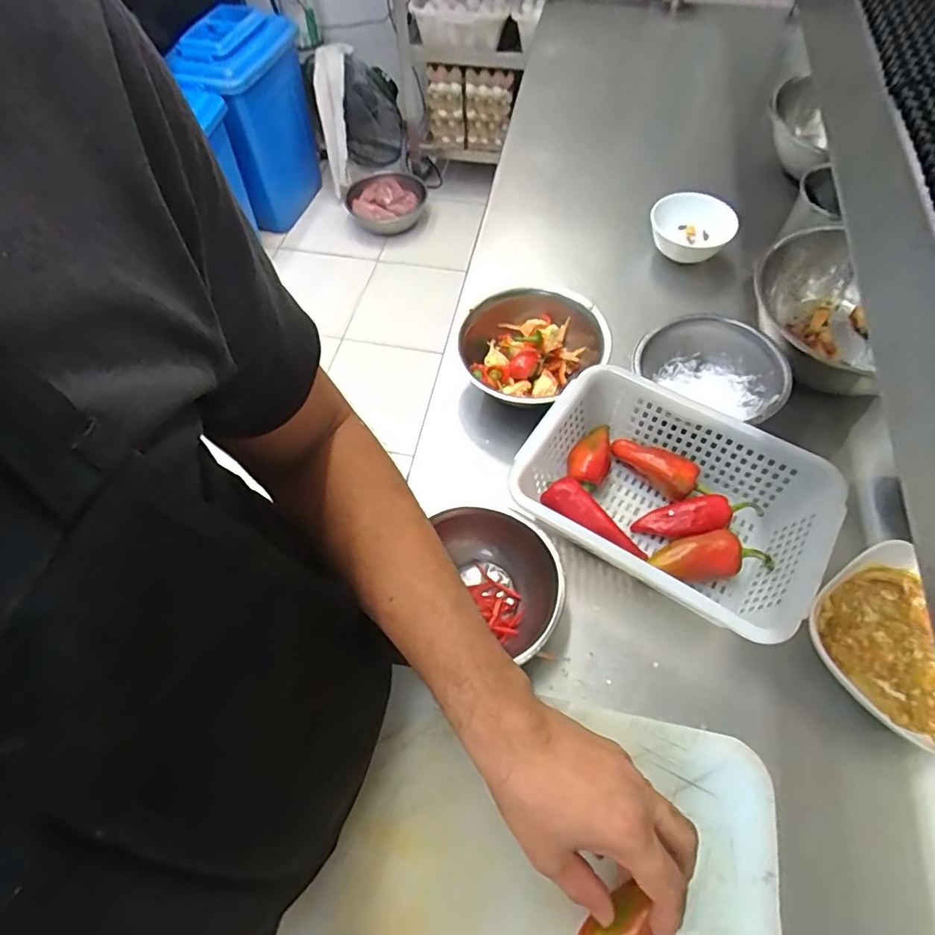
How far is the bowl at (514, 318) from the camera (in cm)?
63.6
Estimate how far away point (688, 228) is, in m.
0.706
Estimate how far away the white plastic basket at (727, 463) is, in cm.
53.0
